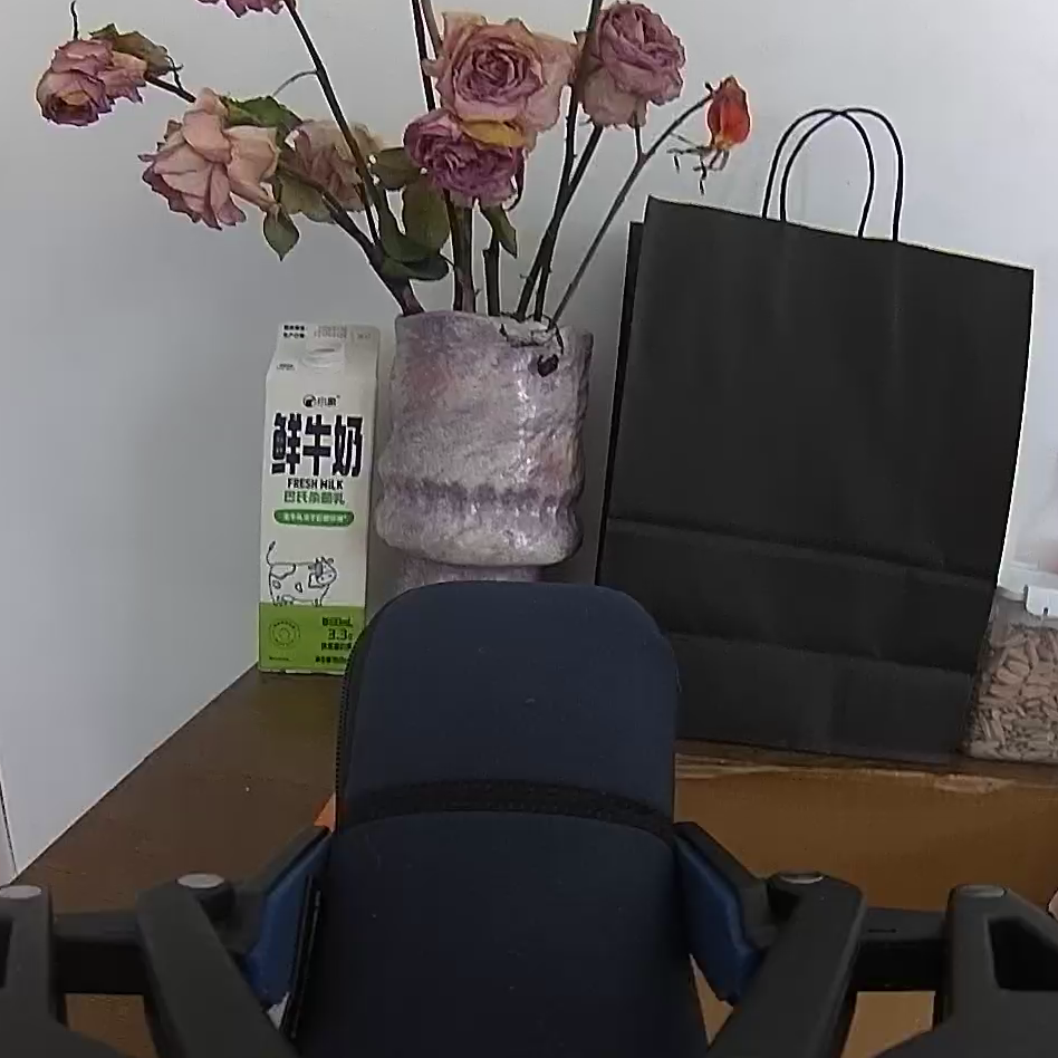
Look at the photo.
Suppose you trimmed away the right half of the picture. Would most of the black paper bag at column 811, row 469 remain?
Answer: no
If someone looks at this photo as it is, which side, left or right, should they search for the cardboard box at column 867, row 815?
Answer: right
